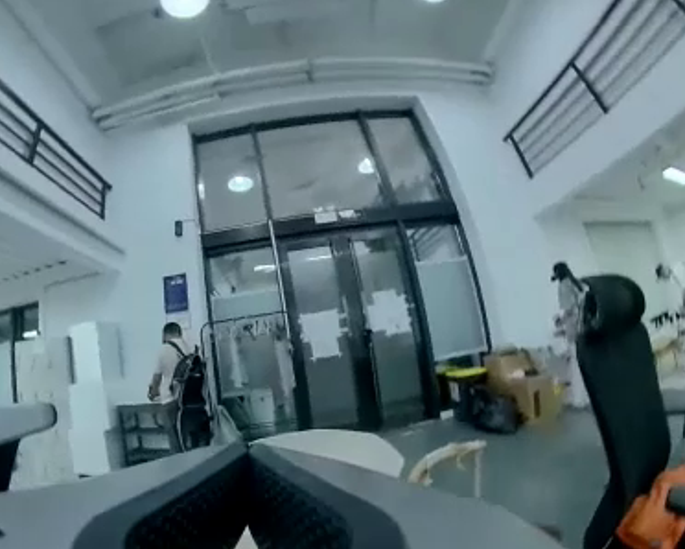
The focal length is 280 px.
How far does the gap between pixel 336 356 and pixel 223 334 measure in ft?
3.799

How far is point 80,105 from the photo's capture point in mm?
2092

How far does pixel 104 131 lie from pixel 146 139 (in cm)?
65.8

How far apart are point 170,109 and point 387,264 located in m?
3.113

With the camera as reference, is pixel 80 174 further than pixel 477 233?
No

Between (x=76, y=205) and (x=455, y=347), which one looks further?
(x=455, y=347)

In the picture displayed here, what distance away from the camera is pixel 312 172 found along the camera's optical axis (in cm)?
336.2

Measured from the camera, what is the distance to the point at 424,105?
356.6 centimetres

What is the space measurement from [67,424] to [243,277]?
101.24 inches

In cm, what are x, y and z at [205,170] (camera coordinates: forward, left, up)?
(312.4, 162.1, 136.1)

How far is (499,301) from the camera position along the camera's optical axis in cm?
307.6

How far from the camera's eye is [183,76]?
2.963 meters

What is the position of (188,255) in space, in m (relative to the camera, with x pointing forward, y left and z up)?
(2.551, 1.540, 0.238)

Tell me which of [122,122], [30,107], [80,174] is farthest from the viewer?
[122,122]

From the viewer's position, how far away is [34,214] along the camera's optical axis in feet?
4.024

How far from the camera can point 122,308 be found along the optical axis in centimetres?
224.3

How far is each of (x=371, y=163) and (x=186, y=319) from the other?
9.369 feet

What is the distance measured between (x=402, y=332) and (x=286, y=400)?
1390 millimetres

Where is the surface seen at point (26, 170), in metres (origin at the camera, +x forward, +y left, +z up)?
(1.111, 2.095, 0.873)

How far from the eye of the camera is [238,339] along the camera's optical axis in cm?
241.8

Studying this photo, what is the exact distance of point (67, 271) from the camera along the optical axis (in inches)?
82.72

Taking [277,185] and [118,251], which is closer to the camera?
[118,251]

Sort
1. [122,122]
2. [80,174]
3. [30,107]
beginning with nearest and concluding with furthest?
[30,107] → [80,174] → [122,122]
